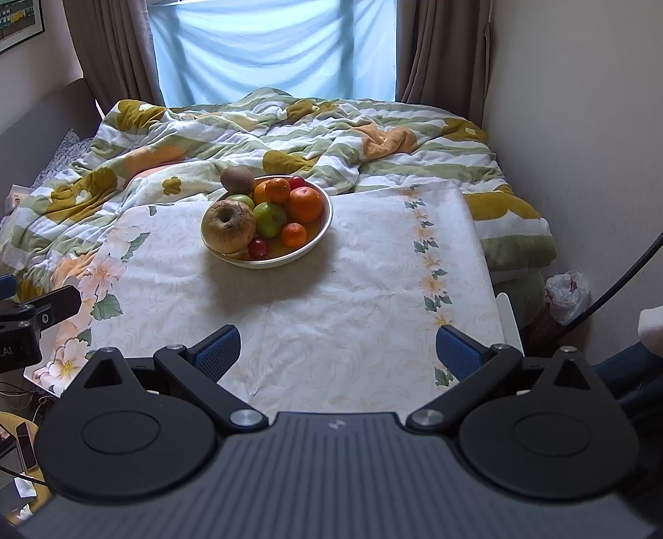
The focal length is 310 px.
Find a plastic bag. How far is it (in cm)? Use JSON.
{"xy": [567, 290], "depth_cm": 67.3}
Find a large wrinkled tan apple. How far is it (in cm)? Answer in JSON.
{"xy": [228, 221], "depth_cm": 37.5}
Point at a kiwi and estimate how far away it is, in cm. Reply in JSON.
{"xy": [238, 180], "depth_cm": 45.2}
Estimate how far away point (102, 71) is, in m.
1.081
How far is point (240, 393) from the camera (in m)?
0.300
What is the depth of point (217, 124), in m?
1.008
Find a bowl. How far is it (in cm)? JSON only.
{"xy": [327, 210], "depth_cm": 45.0}
